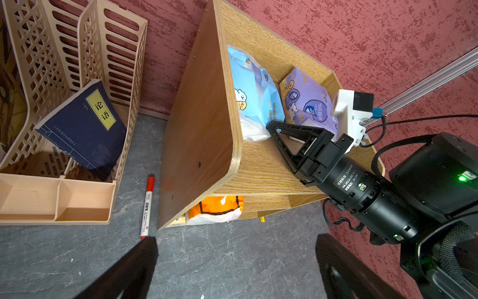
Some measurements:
Q1. The navy booklet or the red marker: which one is nearer the camera? Answer in JSON.
A1. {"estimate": "navy booklet"}

Q2. Compute the depth of the orange pack in camera coordinates. In inches, please. A rough figure will do. Answer in JSON.
A2. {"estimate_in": 11}

Q3. How much is the width of the navy booklet? In inches, please. A rough figure will do. Answer in JSON.
A3. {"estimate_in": 7}

Q4. I need to know which is nearer the camera, the beige slotted file organizer or the light blue tissue box. Answer in JSON.
A4. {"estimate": "light blue tissue box"}

